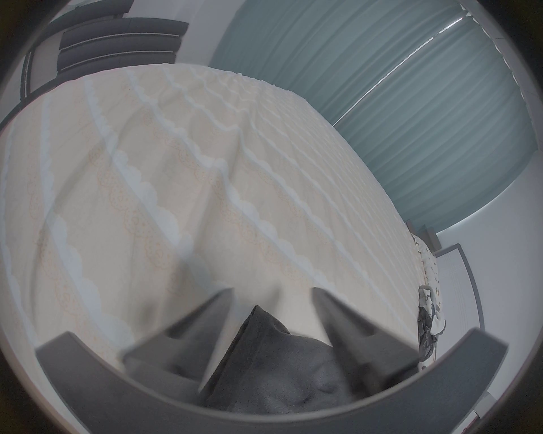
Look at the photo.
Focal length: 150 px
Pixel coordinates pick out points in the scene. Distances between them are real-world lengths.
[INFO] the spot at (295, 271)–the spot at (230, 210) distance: 95 mm.
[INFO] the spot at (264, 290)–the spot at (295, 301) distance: 39 mm.
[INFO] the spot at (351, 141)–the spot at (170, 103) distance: 1448 mm.
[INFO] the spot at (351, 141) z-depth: 1166 mm.
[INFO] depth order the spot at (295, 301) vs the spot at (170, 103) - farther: The spot at (170, 103).
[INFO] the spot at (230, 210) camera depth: 143 mm.
